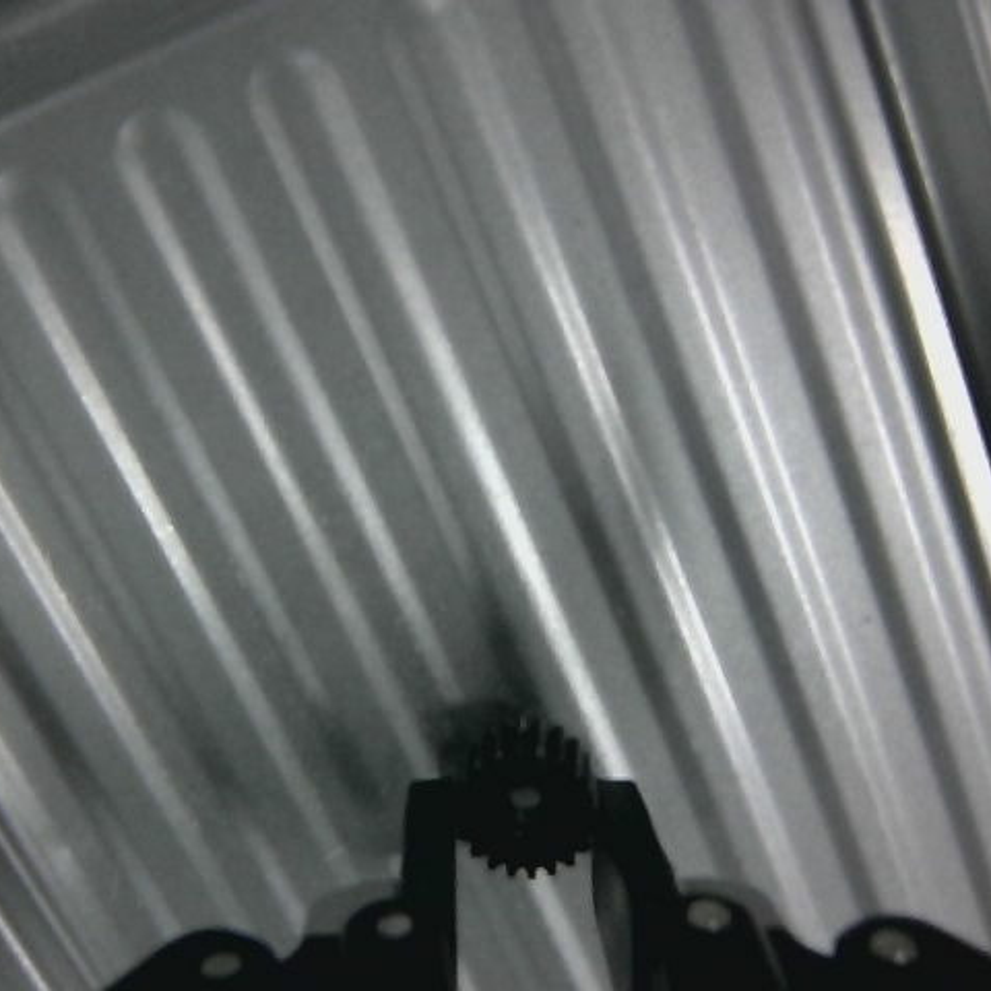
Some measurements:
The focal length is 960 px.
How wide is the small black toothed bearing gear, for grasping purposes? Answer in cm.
2.1

